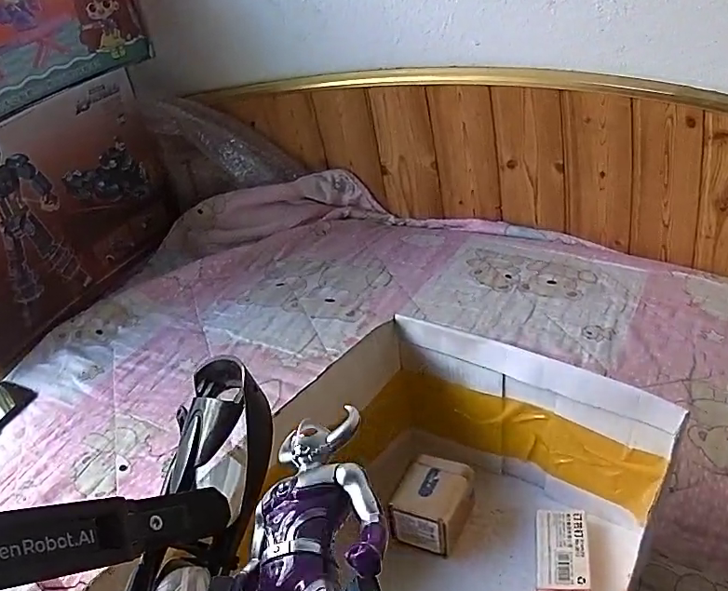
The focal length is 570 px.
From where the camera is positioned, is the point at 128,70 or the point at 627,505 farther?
the point at 128,70

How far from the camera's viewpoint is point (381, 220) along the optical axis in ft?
2.893

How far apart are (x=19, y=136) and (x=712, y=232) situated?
3.096 ft

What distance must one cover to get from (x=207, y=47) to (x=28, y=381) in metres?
0.602

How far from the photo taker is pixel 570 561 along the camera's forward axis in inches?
13.12

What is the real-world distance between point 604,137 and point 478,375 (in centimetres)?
44.3

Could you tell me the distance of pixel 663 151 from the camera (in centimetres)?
63.5

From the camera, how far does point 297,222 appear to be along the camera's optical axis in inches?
34.44

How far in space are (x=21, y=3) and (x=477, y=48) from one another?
0.658m

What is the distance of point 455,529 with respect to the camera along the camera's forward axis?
36.8 cm

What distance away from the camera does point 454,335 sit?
394 millimetres

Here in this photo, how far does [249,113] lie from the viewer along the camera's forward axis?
2.983ft

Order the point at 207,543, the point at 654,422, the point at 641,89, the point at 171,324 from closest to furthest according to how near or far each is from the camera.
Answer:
1. the point at 207,543
2. the point at 654,422
3. the point at 641,89
4. the point at 171,324

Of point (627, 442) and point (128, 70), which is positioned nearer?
point (627, 442)

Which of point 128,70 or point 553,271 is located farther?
point 128,70

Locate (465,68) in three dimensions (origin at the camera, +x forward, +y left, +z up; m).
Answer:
(0.718, -0.139, 0.308)

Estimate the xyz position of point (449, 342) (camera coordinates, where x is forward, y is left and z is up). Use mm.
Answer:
(399, -60, -32)

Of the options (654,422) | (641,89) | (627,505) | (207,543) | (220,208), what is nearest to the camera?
(207,543)

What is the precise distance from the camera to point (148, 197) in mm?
935

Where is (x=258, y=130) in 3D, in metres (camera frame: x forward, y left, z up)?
(0.919, 0.165, 0.280)

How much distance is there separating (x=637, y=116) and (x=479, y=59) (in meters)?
0.210

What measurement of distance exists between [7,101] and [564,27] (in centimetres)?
75.0

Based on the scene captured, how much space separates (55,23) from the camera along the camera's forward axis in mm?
746
